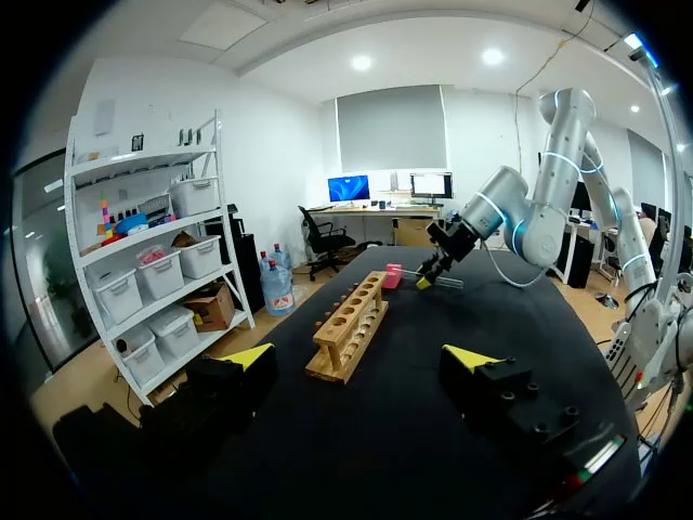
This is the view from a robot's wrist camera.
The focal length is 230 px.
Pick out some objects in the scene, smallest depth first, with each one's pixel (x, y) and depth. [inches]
- wooden test tube rack: [347, 332], 12.2 in
- pink box: [393, 272], 24.9 in
- white storage bin: [174, 329], 41.5 in
- white storage bin: [188, 197], 43.4 in
- white storage bin: [201, 259], 49.4 in
- cardboard box: [212, 306], 53.0 in
- blue water bottle: [276, 281], 71.7 in
- black office chair: [326, 245], 96.8 in
- computer monitor: [428, 185], 104.6 in
- wooden desk: [335, 211], 110.8 in
- computer monitor: [355, 187], 117.3 in

